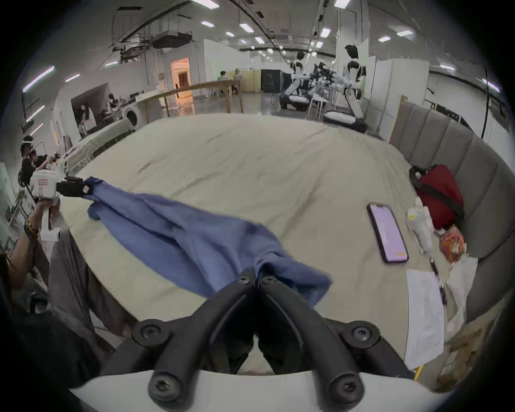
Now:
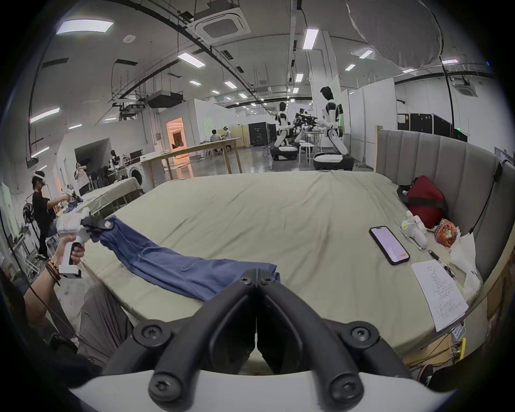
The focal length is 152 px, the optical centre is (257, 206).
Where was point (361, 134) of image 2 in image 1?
[380, 104]
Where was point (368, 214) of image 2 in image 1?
[370, 185]
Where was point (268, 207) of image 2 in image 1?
[249, 150]
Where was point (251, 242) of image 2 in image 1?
[211, 190]
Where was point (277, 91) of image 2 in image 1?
[298, 42]
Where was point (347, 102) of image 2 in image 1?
[372, 68]
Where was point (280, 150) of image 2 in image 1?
[290, 99]
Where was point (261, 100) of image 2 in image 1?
[280, 48]
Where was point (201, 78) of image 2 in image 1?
[214, 20]
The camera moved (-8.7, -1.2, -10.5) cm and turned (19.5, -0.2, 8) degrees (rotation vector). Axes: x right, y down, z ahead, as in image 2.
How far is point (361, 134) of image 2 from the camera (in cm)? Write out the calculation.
Same point in image 1: (380, 104)
Lens distortion: too large to triangulate
Estimated depth ~ 266.7 cm
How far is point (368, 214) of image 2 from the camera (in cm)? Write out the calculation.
Same point in image 1: (370, 185)
Lens distortion: too large to triangulate
Estimated depth ~ 49.2 cm
